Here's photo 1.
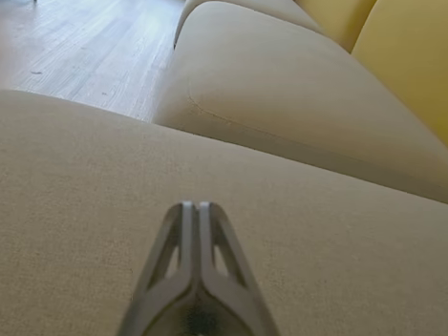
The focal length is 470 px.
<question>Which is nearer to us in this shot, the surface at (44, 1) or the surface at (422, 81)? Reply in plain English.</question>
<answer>That would be the surface at (422, 81).</answer>
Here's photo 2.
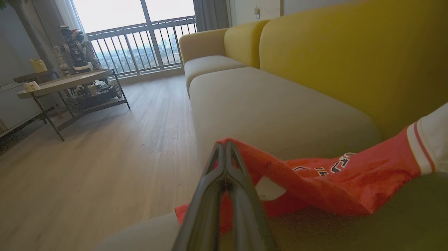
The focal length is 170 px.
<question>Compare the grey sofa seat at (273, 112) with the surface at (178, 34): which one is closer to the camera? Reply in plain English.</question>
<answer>It's the grey sofa seat at (273, 112).</answer>
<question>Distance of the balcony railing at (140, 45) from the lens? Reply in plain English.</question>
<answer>Approximately 293 cm.</answer>
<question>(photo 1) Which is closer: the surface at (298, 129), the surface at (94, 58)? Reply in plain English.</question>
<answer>Looks like the surface at (298, 129).</answer>
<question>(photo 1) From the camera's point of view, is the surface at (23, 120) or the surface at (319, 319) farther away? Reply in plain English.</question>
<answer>The surface at (23, 120) is further.</answer>
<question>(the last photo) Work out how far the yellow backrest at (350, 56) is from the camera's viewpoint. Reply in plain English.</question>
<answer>The yellow backrest at (350, 56) sits about 60 cm away.</answer>
